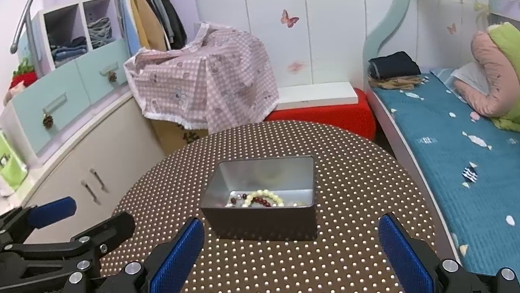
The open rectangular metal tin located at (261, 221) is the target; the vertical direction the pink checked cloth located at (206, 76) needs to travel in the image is down.
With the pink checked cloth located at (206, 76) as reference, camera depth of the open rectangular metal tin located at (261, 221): closer.
